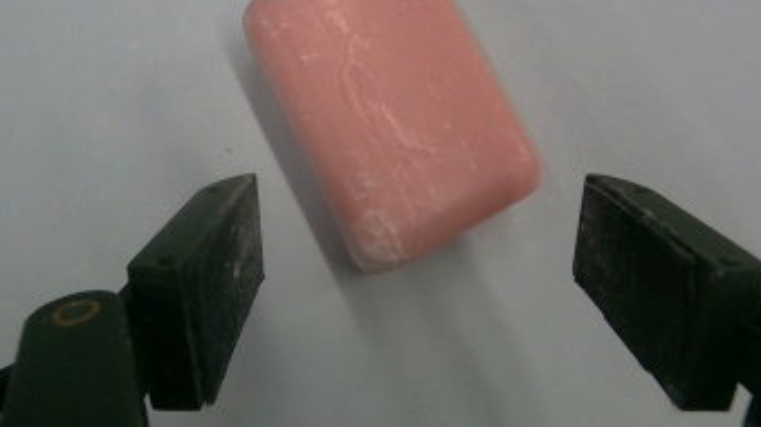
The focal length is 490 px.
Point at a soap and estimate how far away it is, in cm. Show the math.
Position in the image: (389, 102)
Edges: (298, 147), (481, 55)
Size in pixels = sqrt((481 - 298)**2 + (147 - 55)**2) = 205 px
True size ~ 5.0 cm
Distance = focal length * true size / size in pixels = 490 * 5.0 / 205 = 12.0 cm
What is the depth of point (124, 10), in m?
0.142
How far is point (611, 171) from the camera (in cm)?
15.2
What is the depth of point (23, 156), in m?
0.131
